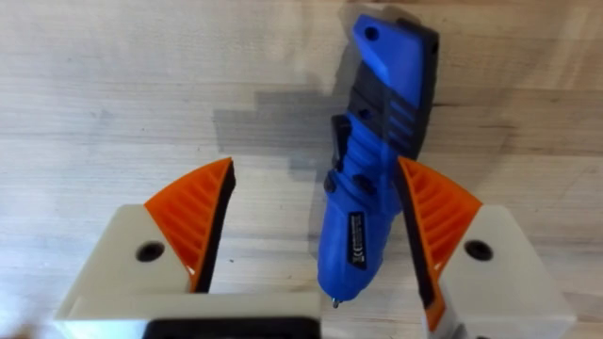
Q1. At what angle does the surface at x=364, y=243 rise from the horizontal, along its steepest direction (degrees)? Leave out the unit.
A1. 20

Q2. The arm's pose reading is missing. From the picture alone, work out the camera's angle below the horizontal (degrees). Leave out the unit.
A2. 57

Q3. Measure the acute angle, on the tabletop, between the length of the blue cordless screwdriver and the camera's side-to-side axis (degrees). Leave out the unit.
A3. 86

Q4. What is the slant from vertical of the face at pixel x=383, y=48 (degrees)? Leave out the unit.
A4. 62

